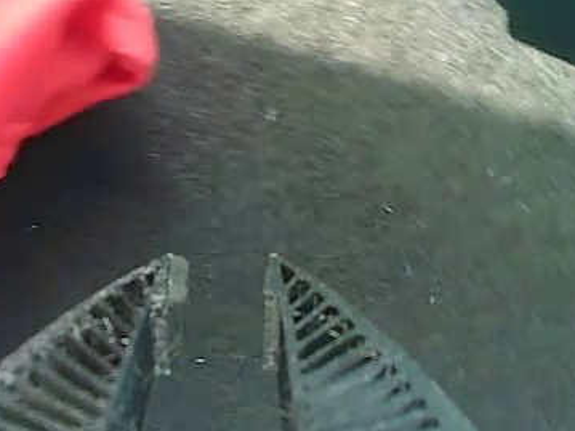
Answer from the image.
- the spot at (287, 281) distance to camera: 0.129 m
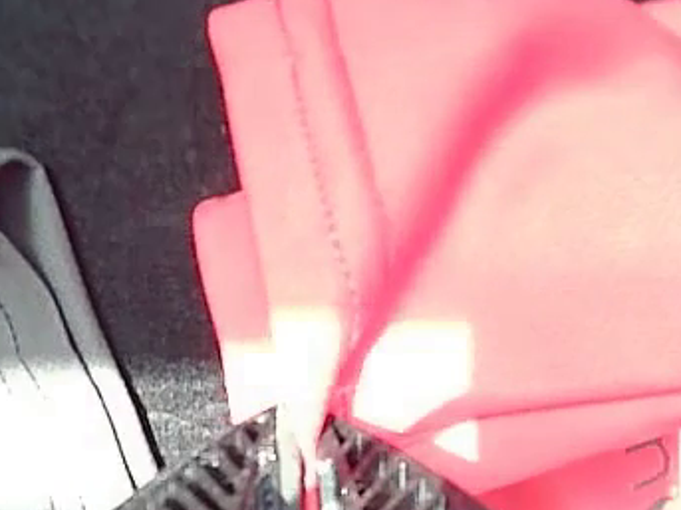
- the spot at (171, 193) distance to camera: 0.174 m
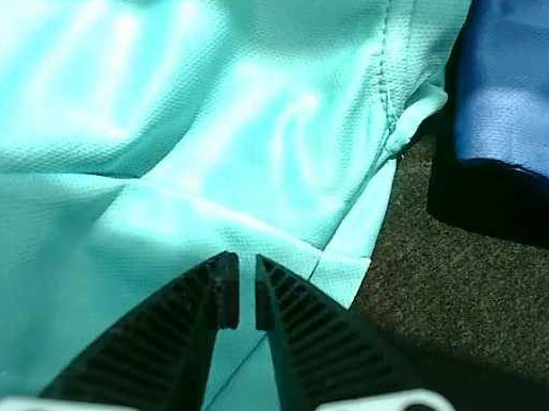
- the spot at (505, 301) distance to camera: 0.207 m
